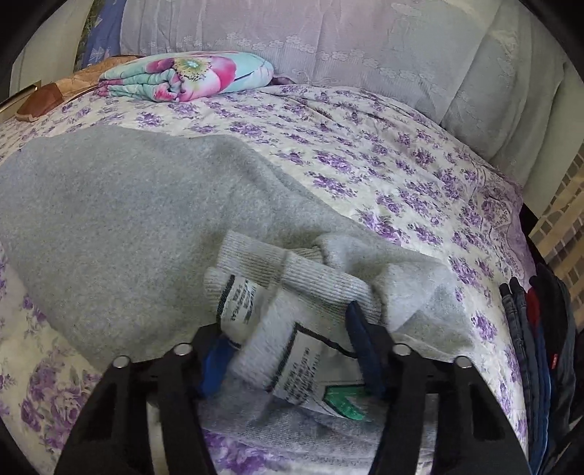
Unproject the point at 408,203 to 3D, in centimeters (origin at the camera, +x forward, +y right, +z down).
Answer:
(34.5, 19.5, -7.9)

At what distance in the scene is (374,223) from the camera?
25.8 centimetres

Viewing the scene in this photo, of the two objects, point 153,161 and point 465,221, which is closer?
point 153,161

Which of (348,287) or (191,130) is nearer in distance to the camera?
(348,287)

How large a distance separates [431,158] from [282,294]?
1.960ft

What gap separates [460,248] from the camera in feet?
1.01

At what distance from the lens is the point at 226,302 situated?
9.7 centimetres

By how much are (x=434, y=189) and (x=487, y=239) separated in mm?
193

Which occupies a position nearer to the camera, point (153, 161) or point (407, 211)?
point (153, 161)

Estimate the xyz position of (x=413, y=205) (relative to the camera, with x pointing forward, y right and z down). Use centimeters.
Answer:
(34.6, 20.7, -7.6)

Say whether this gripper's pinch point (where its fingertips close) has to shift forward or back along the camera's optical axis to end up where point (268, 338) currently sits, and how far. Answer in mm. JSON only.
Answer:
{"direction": "back", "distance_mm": 41}

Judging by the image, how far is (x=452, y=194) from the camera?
18.38 inches

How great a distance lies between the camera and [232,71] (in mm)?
428

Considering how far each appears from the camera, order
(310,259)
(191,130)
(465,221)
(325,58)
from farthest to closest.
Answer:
(325,58), (465,221), (191,130), (310,259)

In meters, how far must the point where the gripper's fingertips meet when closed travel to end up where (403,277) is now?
0.07

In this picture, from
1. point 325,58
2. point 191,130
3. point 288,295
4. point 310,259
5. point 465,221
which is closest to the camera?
point 288,295

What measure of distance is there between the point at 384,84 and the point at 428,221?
1.636ft

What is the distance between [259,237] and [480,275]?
0.35 m

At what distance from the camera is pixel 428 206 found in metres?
0.37

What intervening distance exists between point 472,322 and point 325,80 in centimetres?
76.4

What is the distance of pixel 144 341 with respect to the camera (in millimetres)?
88

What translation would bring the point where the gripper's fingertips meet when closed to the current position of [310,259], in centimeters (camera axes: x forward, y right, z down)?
(0.5, 0.9, -3.1)

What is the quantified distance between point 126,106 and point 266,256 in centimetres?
48.2

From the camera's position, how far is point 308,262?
0.393 ft

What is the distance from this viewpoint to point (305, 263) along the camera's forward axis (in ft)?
0.39

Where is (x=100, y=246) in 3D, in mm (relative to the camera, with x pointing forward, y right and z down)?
(105, -124, -2)

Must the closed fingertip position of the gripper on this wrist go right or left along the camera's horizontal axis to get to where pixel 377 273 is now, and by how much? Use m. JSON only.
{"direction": "right", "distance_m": 0.053}
